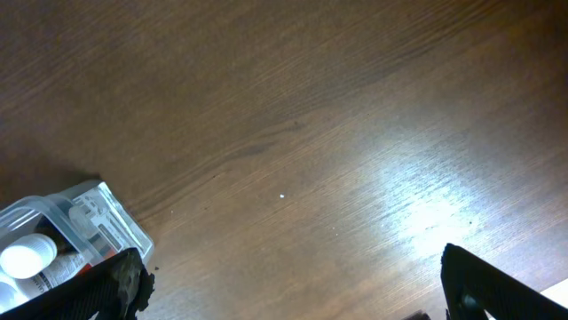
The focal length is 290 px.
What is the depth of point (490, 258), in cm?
38.4
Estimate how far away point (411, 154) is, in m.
0.344
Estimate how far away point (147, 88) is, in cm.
30.8
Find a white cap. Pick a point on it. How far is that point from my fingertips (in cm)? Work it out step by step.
Where the fingertips would meet: pixel (280, 265), depth ≈ 9.5 cm
White cap: pixel (30, 253), depth ≈ 22.1 cm
Ahead = object depth - fingertip depth = 22.1 - 9.5 = 12.6 cm
Right of the fingertips ≈ -19.4 cm
Down from the fingertips ≈ 3.8 cm
Distance = √(ahead² + right² + down²) = √(12.6² + (-19.4)² + 3.8²) = 23.4 cm
